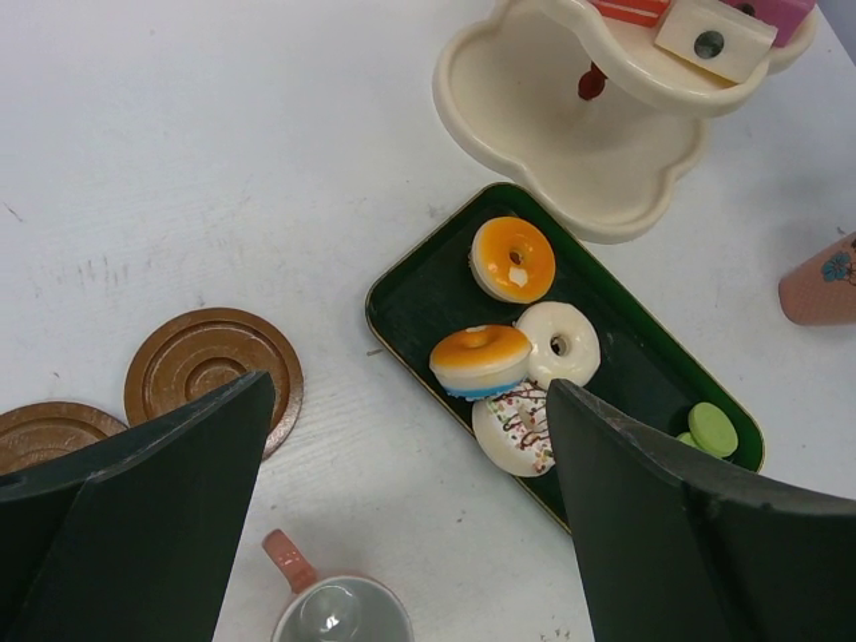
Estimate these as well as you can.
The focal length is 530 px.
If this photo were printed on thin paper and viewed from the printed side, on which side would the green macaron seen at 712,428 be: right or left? Right
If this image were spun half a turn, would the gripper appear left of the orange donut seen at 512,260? No
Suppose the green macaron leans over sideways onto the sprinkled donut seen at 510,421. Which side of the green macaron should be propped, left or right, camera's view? Left
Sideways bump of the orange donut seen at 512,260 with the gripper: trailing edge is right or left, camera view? Left
